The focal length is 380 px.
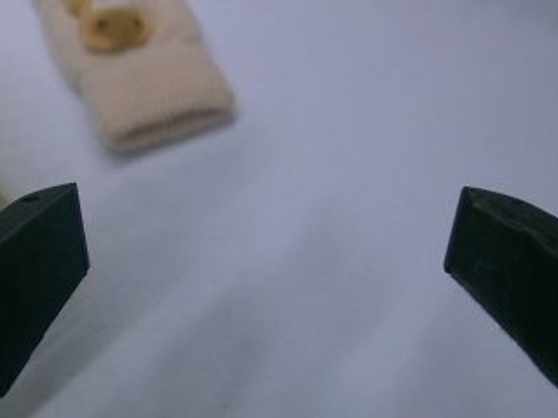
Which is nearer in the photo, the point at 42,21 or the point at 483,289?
the point at 483,289

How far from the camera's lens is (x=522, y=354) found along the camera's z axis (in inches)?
6.02

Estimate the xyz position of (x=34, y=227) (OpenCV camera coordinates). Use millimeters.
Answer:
(-44, 3, 64)

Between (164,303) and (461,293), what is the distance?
0.402 ft

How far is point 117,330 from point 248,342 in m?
0.052

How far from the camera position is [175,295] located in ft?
0.500

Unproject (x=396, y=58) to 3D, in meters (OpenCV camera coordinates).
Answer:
(0.073, -0.095, 0.245)

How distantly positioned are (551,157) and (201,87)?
0.612ft

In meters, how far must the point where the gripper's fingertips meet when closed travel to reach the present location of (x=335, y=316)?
0.063

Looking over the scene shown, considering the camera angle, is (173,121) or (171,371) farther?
(173,121)

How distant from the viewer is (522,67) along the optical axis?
0.249 m

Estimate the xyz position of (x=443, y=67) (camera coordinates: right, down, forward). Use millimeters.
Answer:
(101, -88, 244)

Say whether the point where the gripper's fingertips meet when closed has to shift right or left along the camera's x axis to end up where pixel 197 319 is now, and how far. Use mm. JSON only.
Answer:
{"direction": "left", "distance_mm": 31}

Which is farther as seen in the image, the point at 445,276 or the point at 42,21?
the point at 42,21

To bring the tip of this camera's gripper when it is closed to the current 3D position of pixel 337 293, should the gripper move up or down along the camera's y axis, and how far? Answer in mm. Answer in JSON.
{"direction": "down", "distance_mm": 33}

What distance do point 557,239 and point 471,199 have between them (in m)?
0.019

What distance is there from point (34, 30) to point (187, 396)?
254mm

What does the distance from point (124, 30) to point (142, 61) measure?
1.14 inches

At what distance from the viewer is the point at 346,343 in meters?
0.148

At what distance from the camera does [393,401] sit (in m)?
0.139

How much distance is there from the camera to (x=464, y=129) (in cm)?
21.7

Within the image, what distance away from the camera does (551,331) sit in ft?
0.215

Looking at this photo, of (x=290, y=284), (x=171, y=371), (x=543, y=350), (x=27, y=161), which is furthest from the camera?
(x=27, y=161)

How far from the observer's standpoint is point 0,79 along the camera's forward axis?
21.2 cm

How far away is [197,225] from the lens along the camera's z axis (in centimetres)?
17.0

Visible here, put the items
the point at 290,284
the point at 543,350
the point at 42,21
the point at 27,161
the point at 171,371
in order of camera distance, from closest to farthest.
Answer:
the point at 543,350
the point at 171,371
the point at 290,284
the point at 27,161
the point at 42,21

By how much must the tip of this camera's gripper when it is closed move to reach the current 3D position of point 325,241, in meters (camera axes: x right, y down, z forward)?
(0.021, 0.012, 0.060)
